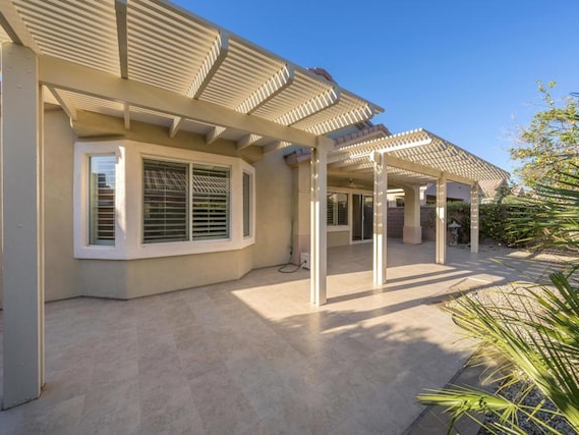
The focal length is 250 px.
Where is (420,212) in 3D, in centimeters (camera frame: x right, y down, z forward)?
(818, -31, 1564)

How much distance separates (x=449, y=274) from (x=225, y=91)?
7.70 meters

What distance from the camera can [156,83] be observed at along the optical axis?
10.7 ft

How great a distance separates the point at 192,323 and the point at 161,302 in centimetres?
138

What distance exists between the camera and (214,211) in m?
6.40

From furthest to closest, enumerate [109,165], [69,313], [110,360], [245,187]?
[245,187]
[109,165]
[69,313]
[110,360]

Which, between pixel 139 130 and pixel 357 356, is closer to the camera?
pixel 357 356

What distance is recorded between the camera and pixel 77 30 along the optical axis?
96.0 inches

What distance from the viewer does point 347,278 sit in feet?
22.8

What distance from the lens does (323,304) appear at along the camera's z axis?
5.03 meters

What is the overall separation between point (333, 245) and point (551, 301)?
10934 mm

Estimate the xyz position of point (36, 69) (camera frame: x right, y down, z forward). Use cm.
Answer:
(-259, -151, 258)

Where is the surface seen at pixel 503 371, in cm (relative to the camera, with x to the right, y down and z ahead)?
(269, 193, 316)

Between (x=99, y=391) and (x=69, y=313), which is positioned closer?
(x=99, y=391)

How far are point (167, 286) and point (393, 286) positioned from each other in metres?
5.36

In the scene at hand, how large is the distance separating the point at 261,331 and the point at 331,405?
67.1 inches

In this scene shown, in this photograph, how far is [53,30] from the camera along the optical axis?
2417mm

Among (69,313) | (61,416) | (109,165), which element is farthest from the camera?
(109,165)

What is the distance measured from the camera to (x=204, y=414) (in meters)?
2.38

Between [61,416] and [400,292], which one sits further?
[400,292]

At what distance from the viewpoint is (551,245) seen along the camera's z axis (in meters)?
1.27

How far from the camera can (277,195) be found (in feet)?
27.1

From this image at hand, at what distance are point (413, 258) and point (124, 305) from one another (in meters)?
9.55
